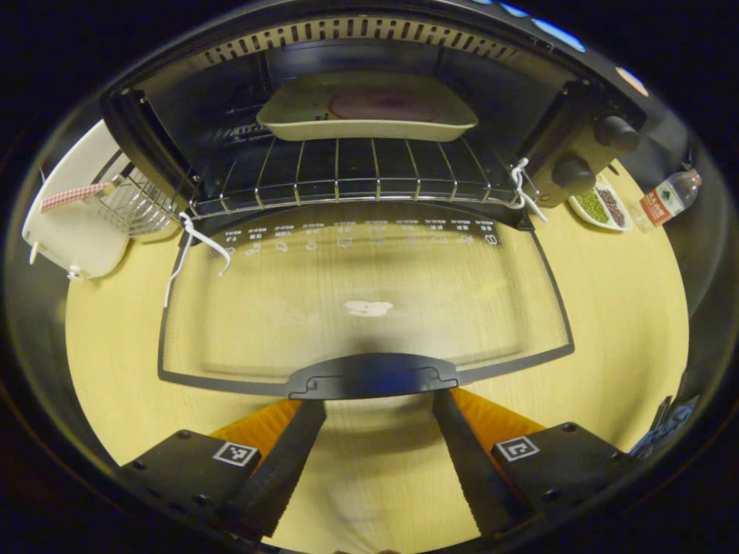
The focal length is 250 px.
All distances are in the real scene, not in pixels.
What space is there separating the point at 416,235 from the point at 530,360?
0.510 ft

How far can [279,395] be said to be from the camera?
0.146 m

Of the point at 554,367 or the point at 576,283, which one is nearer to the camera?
the point at 554,367

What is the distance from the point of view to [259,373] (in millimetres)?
154

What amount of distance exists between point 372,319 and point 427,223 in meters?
0.104

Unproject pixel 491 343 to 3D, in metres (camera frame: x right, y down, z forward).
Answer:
(0.095, 0.058, 0.168)

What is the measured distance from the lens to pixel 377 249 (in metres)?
0.192

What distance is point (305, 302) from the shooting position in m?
0.175

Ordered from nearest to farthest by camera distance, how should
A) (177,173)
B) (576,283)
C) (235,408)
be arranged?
(177,173)
(235,408)
(576,283)

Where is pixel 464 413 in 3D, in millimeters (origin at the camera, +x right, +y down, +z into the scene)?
(47, 77, 98)

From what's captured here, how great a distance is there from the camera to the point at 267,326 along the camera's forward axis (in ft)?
0.551

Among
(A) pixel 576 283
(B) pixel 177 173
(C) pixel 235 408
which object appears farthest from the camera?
(A) pixel 576 283

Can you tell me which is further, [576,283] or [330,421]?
[576,283]

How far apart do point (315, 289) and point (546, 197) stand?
0.220 m

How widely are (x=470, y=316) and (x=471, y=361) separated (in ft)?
0.128

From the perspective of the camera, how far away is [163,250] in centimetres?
19.3

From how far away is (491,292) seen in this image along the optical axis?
0.184 m

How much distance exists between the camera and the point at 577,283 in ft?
0.633

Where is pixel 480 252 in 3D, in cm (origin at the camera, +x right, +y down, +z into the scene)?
(9.5, -2.4, 19.5)

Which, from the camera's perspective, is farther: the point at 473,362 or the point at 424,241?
the point at 424,241

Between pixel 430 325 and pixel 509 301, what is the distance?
0.076 meters

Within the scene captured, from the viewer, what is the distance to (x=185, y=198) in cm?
13.4

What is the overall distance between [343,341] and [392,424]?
7.9 cm
